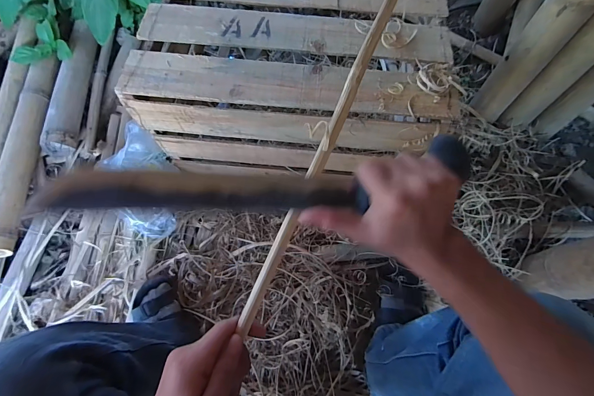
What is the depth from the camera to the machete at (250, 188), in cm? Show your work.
Edges: (30, 208), (471, 166)
True size across the view ≈ 40.5 cm
Size in pixels = √((471 − 30)² + (208 − 166)²) = 443 px
Focal length ≈ 300 px
Distance from the camera = focal length × true size ÷ size in pixels = 300 × 40.5 ÷ 443 = 27.4 cm
